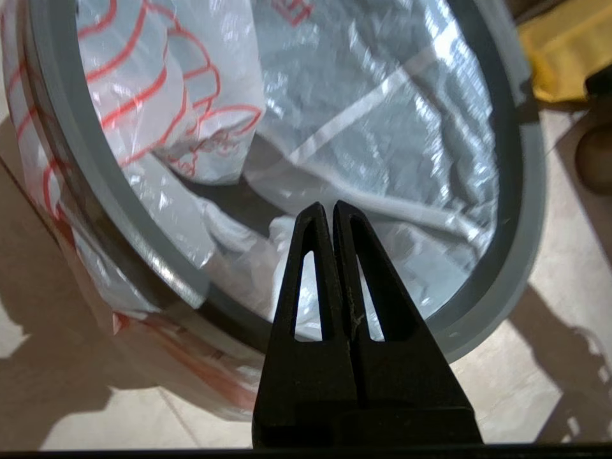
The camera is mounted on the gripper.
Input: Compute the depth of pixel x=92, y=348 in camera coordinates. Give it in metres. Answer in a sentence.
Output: The depth is 0.375 m.
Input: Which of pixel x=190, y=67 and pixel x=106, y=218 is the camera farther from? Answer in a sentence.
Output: Pixel x=190, y=67 is more distant.
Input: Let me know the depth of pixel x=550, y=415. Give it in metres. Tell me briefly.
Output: Around 0.671 m.
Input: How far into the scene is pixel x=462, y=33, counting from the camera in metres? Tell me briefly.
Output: Depth: 0.246 m.
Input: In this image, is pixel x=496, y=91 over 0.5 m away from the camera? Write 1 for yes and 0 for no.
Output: 0
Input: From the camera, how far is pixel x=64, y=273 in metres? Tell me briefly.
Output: 0.375 m.
